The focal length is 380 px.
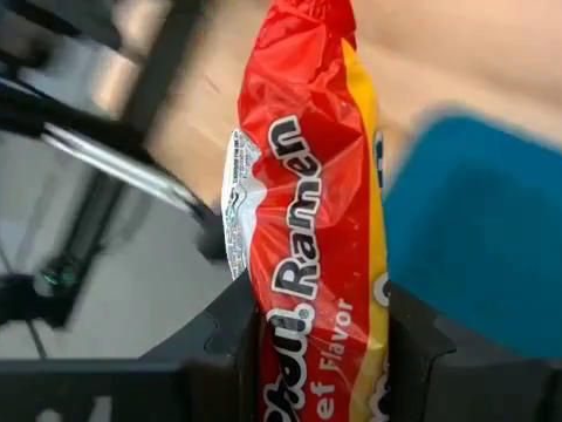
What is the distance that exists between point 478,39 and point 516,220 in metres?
0.118

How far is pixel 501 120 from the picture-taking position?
0.770 feet

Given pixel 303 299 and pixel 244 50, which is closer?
pixel 303 299

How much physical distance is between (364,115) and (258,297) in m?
0.044

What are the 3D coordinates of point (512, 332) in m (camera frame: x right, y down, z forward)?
(0.135, 0.071, 0.222)

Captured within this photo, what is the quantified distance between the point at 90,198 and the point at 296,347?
481mm

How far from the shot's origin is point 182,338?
0.064 m

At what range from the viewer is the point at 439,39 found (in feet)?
0.849

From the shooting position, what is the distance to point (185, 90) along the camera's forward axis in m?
0.413

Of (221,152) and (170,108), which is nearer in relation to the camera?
(221,152)

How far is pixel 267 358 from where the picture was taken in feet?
0.250

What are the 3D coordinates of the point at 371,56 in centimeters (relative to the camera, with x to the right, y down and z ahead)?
(6.8, -11.6, 28.7)

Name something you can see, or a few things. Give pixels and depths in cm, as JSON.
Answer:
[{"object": "red packet", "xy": [308, 224], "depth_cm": 7.5}]

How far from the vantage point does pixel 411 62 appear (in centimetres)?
26.9

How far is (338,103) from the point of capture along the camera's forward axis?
0.254ft

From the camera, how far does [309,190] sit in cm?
7.8

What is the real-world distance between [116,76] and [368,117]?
45.8 cm

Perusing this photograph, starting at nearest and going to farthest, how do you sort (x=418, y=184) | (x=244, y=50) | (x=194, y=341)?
1. (x=194, y=341)
2. (x=418, y=184)
3. (x=244, y=50)
